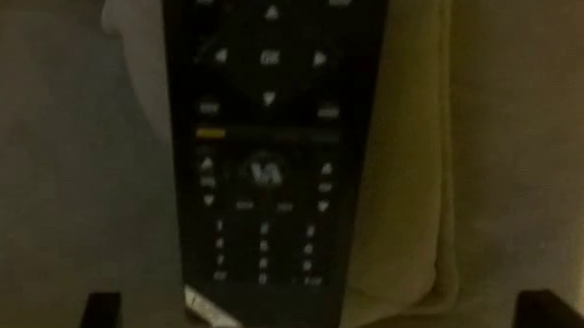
Q: The surface at (x=451, y=163) and the remote at (x=275, y=103): which of them is farther from the lens?
a) the surface at (x=451, y=163) b) the remote at (x=275, y=103)
A: a) the surface at (x=451, y=163)
Q: Is the surface at (x=512, y=138) nearer to the camera than the surface at (x=219, y=218), or the other way round?
a) the surface at (x=512, y=138) b) the surface at (x=219, y=218)
A: b) the surface at (x=219, y=218)
Q: When you look at this picture and think about how far things are from the camera, which would you say is nearer, the surface at (x=94, y=277) or the surface at (x=340, y=32)?
a) the surface at (x=94, y=277) b) the surface at (x=340, y=32)
A: b) the surface at (x=340, y=32)
Q: distance from the surface at (x=512, y=138) to the remote at (x=275, y=103)?
a) 13 cm b) 2 cm c) 4 cm d) 7 cm
A: a) 13 cm
Q: Distance from the surface at (x=219, y=218) to the surface at (x=490, y=63)?
a) 41 cm b) 17 cm c) 11 cm d) 27 cm
A: c) 11 cm
Q: What is the Euclidean distance between the surface at (x=94, y=277) and the surface at (x=340, y=32)?
a) 14 cm b) 20 cm
A: a) 14 cm
Q: So how far away from us is the surface at (x=457, y=4) in this picture?
a) 38 cm b) 17 cm c) 25 cm d) 11 cm
A: c) 25 cm
